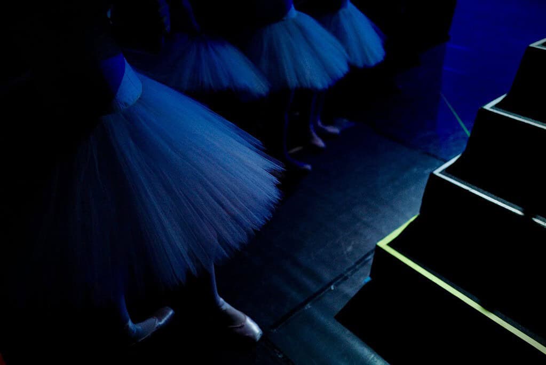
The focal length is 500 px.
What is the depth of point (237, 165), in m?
1.503
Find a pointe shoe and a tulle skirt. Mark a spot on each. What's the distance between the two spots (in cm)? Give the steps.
Pointe shoe: at (147, 325), depth ≈ 188.9 cm
Tulle skirt: at (146, 202), depth ≈ 135.0 cm
Difference in the image plane ≈ 50.2 cm
Depth difference = 188.9 − 135.0 = 53.9 cm
Distance = √(difference in the image plane² + depth difference²) = √(50.2² + 53.9²) = 73.7 cm
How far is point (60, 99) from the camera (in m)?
1.276
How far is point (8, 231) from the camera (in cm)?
132.8
